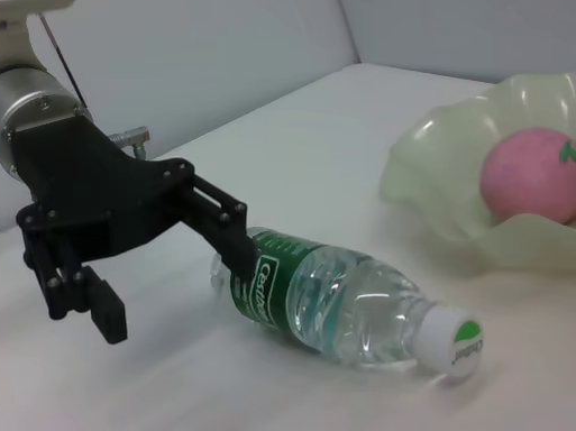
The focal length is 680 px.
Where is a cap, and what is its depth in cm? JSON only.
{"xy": [449, 336], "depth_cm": 31.9}
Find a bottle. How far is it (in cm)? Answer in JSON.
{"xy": [343, 302], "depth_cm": 36.0}
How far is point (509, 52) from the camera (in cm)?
63.8
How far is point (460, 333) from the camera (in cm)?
32.1
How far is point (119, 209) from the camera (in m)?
0.31
